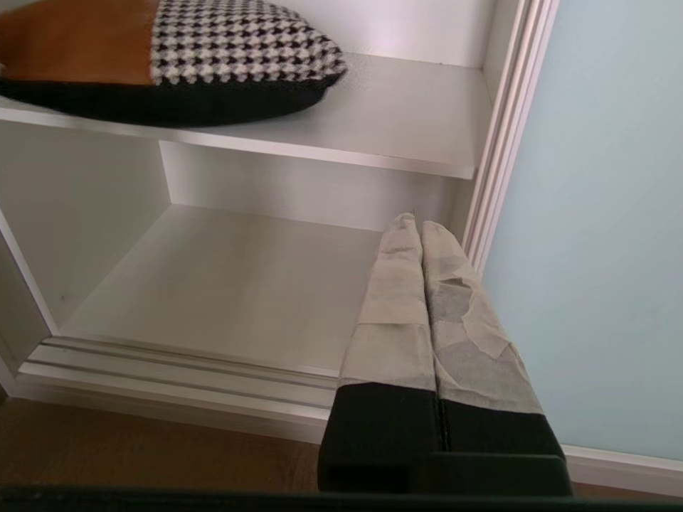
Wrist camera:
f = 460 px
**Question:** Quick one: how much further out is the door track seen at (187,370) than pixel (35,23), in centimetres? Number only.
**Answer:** 25.6

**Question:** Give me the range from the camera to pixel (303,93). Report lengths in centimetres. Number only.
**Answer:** 62.3

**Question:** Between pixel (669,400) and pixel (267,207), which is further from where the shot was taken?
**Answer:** pixel (267,207)

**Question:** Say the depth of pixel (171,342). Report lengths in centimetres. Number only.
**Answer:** 91.7

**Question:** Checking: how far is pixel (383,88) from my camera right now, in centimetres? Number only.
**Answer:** 78.1

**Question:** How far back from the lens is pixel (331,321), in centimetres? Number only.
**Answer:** 96.8

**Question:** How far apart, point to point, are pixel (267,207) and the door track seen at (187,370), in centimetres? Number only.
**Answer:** 51.5

